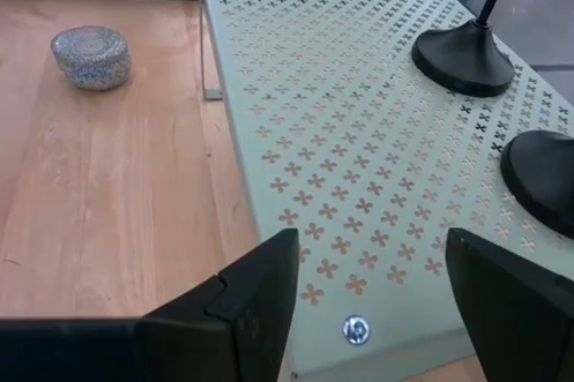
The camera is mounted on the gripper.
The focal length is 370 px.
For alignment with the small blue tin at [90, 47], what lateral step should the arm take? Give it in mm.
Left by 239mm.

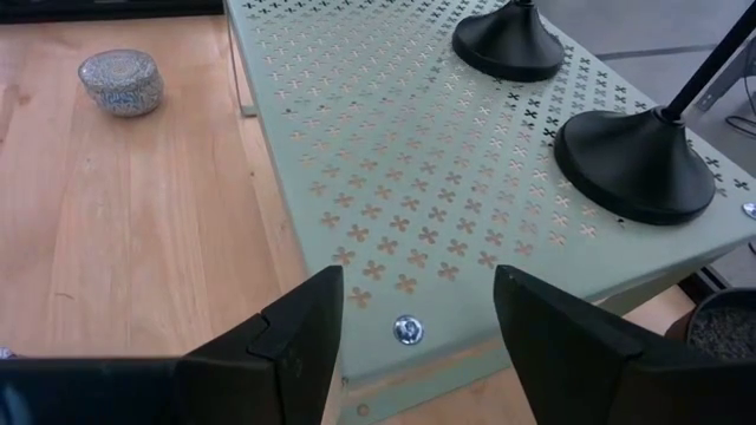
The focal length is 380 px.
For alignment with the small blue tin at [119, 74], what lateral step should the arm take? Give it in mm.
Left by 244mm.

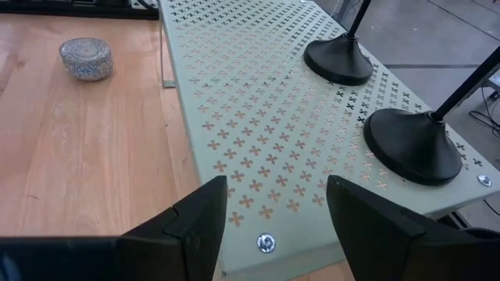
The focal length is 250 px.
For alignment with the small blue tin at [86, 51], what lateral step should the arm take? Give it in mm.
Left by 240mm.

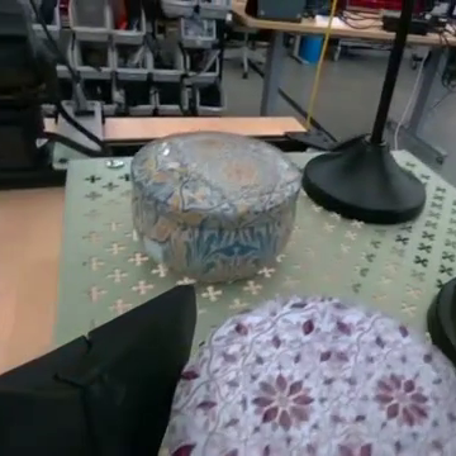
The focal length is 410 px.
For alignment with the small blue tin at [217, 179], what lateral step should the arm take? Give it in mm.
Left by 32mm.

